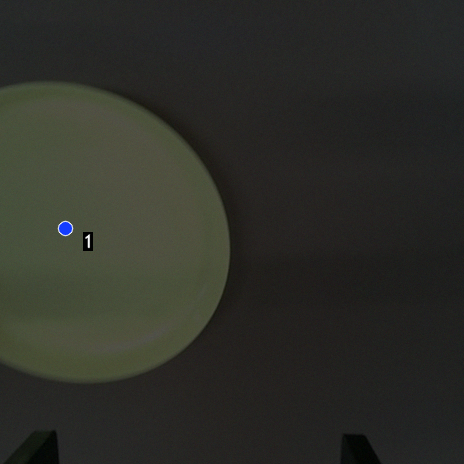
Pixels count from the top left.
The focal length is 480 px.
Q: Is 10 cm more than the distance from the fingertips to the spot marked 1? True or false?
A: False.
